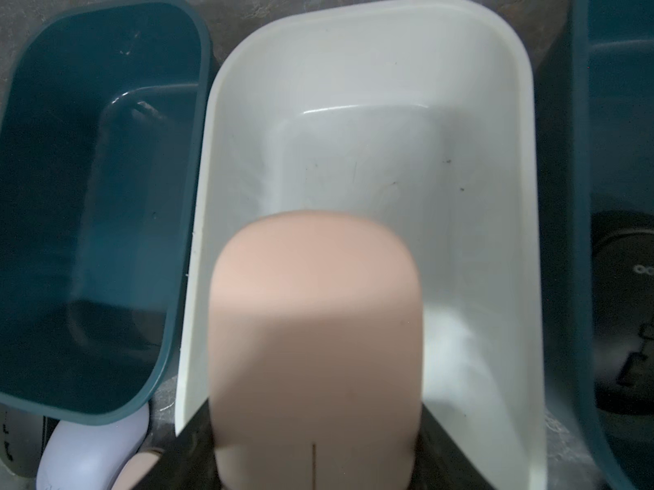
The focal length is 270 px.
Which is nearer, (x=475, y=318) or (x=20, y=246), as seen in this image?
(x=475, y=318)

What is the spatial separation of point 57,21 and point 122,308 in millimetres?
196

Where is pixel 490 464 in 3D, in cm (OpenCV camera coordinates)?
(7.8, 9.8, 13.4)

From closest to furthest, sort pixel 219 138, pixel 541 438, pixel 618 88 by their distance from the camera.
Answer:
pixel 541 438 → pixel 219 138 → pixel 618 88

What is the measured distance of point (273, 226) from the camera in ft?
0.230

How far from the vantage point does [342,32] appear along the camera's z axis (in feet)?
0.470

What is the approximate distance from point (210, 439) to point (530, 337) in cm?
12.2

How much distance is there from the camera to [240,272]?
0.222 feet

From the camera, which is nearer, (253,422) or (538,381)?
(253,422)

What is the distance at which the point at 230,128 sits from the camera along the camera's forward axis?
15.6 cm

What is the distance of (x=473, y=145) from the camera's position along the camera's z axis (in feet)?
0.565

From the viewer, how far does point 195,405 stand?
0.136m

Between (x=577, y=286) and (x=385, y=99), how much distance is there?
13.6 centimetres

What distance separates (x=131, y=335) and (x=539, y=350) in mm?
260

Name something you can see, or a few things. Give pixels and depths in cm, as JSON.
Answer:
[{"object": "pink mouse", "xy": [317, 331], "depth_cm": 6.6}]

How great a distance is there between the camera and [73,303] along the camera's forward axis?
0.220 metres

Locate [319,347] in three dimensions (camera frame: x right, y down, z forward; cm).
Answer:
(-0.2, 2.3, 6.6)

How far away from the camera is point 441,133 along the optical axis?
0.598 feet
